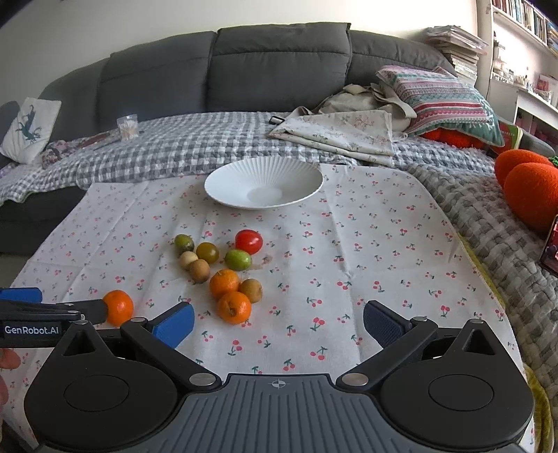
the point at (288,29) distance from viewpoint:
83 cm
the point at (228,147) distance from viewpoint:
58 cm
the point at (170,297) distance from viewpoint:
29 cm
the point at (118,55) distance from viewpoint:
89 cm
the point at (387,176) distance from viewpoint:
51 cm
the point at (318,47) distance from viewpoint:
83 cm
